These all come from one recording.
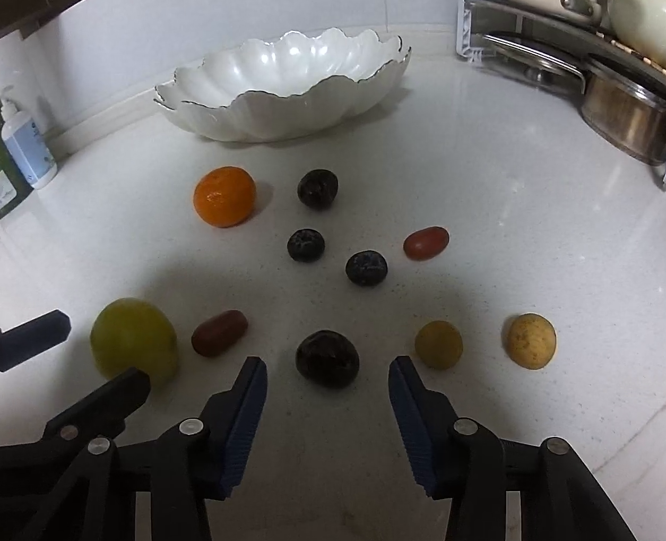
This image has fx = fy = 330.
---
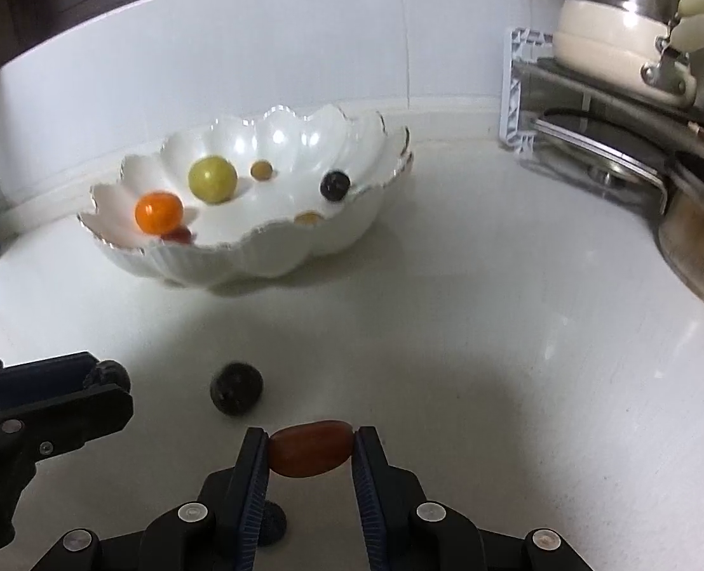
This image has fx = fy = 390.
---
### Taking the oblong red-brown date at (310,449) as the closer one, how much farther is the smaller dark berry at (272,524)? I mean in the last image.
approx. 28 mm

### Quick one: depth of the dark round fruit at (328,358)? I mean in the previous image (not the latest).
approx. 134 mm

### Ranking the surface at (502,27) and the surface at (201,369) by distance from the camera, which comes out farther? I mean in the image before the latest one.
the surface at (502,27)

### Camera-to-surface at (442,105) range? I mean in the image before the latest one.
approx. 327 mm

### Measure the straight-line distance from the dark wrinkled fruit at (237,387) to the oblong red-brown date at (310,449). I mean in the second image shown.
approx. 88 mm

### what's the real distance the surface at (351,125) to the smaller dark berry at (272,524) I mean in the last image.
approx. 356 mm

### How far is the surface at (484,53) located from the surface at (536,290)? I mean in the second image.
approx. 360 mm

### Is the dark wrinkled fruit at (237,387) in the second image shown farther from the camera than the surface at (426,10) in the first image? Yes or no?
no

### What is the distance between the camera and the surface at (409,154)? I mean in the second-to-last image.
approx. 262 mm

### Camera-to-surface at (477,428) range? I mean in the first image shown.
approx. 71 mm

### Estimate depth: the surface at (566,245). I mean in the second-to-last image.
approx. 186 mm

